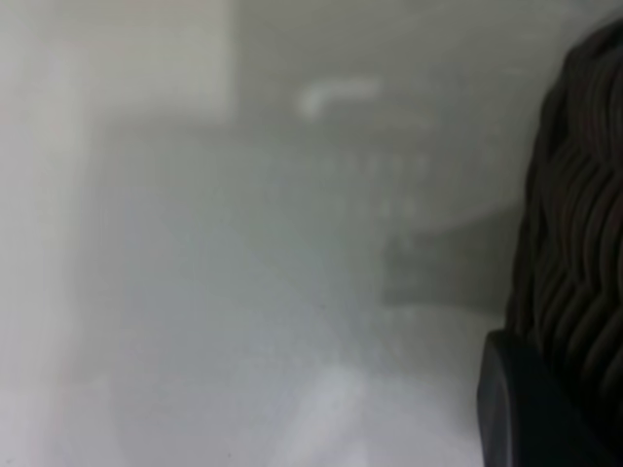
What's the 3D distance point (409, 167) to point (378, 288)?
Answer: Just about 3.8 cm.
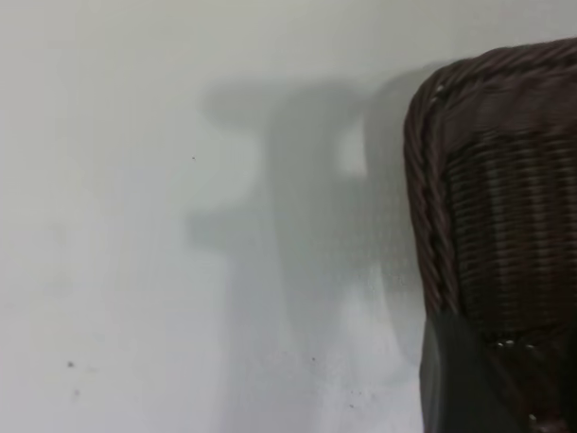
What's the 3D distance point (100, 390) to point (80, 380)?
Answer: Just about 1.5 cm.
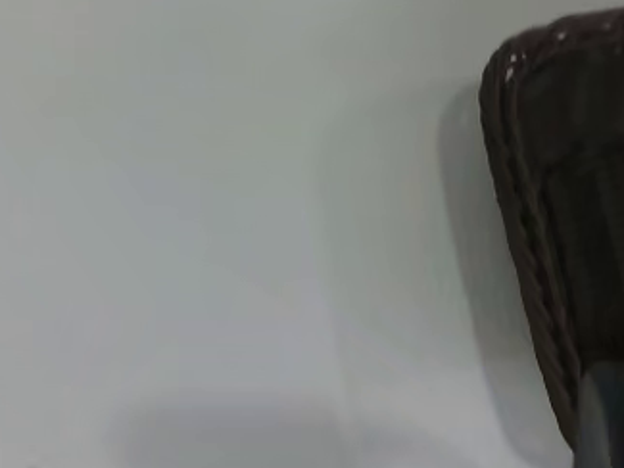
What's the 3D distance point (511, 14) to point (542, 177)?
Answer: Just about 10.5 cm.
